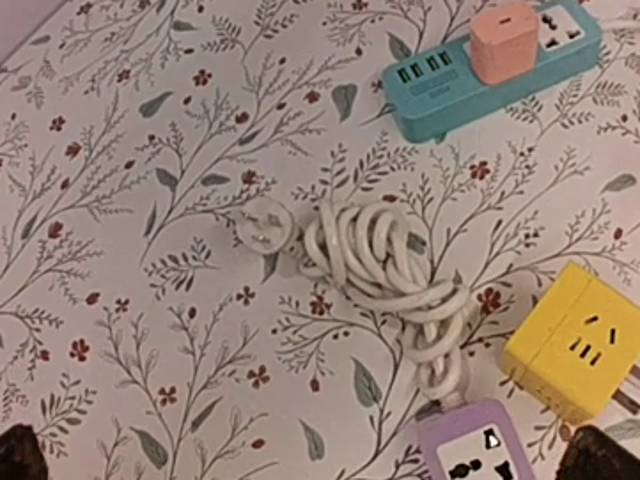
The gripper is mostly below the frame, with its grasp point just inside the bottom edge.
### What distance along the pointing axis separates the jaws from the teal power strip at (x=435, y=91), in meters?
Around 0.311 m forward.

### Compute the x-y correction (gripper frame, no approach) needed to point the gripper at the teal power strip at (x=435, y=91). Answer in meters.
Move 0.086 m to the right and 0.035 m down.

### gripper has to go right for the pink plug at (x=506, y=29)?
yes

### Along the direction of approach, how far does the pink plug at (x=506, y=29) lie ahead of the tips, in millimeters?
About 287 mm.

